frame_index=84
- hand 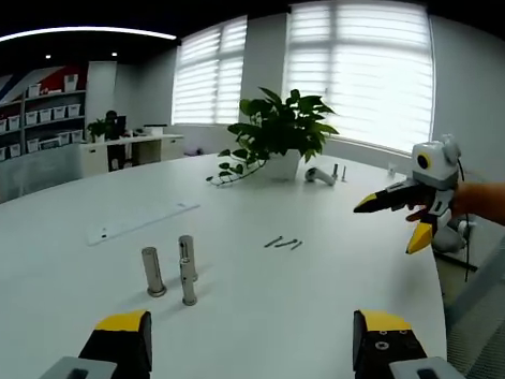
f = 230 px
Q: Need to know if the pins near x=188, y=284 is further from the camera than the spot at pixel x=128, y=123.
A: No.
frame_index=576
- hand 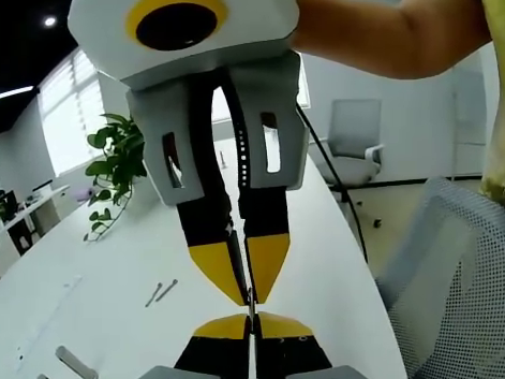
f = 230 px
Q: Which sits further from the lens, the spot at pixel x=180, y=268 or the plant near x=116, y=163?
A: The farther one is the plant near x=116, y=163.
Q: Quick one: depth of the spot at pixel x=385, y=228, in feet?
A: Maybe 4.9 feet.
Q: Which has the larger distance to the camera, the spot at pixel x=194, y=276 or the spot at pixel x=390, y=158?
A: The more distant is the spot at pixel x=390, y=158.
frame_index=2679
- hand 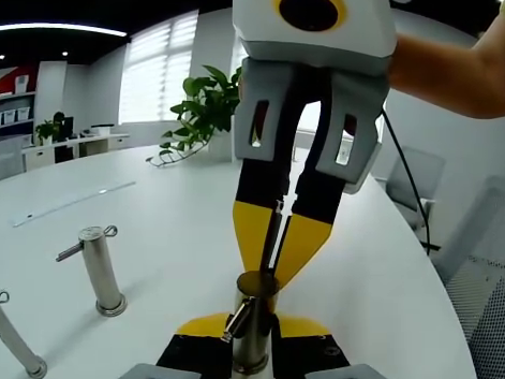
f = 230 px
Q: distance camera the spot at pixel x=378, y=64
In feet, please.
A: Around 0.3 feet.
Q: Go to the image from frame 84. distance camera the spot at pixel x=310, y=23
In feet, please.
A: Its depth is about 7.1 feet.
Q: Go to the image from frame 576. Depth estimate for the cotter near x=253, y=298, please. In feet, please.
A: The cotter near x=253, y=298 sits about 0.4 feet away.
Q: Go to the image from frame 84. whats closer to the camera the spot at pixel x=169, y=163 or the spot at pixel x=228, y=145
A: It's the spot at pixel x=169, y=163.
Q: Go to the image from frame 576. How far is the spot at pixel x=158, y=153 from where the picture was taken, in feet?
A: 0.3 feet.
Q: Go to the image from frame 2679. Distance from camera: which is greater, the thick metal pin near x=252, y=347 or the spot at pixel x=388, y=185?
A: The spot at pixel x=388, y=185 is the more distant one.
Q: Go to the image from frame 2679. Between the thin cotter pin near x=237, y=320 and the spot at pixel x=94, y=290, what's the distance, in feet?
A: approx 0.4 feet
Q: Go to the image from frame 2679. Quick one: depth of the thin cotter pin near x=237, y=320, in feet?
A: The camera is 0.3 feet from the thin cotter pin near x=237, y=320.
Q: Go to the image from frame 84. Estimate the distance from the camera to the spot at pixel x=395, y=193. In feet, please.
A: I'd estimate 1.1 feet.
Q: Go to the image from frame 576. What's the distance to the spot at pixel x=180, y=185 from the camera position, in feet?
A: 0.3 feet.
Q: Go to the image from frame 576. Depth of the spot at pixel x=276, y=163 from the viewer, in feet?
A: Approximately 0.3 feet.
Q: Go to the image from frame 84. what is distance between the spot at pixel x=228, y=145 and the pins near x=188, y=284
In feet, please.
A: Straight line: 10.1 feet.
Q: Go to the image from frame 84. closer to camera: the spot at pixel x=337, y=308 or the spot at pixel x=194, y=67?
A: Pretty sure it's the spot at pixel x=337, y=308.
